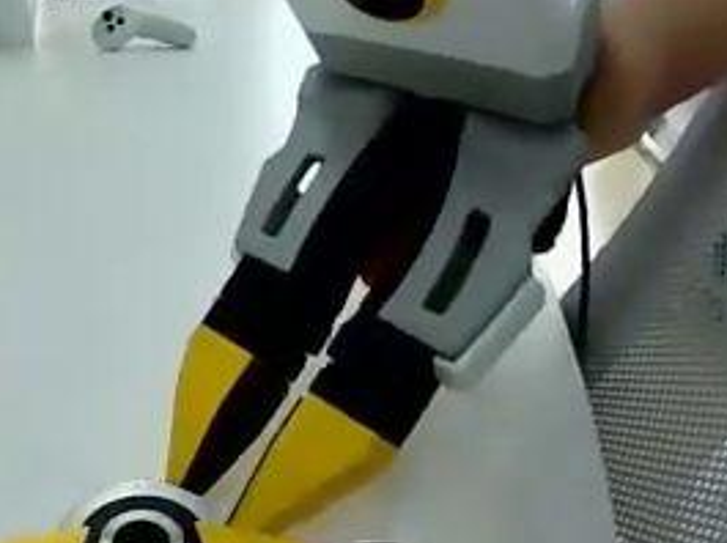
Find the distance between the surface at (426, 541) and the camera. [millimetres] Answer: Around 155 millimetres.
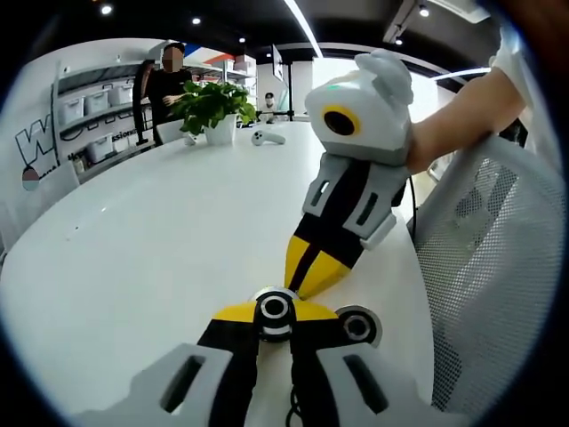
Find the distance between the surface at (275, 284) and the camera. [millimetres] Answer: Around 162 millimetres.
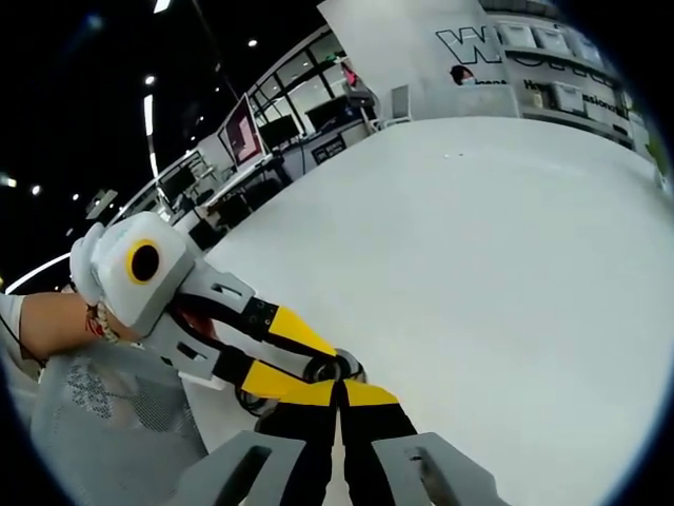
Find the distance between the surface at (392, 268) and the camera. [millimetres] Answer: Around 212 millimetres.
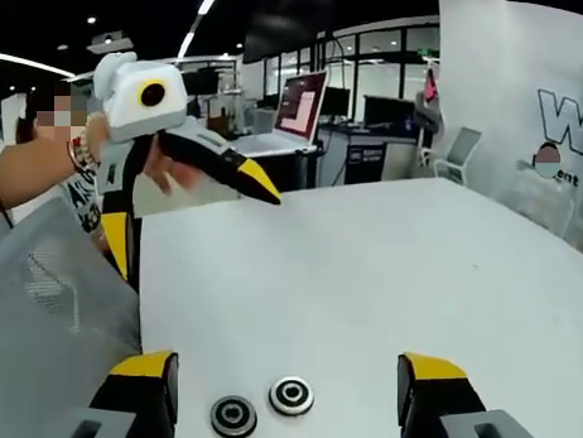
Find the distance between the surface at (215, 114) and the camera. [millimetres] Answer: Around 4082 millimetres.
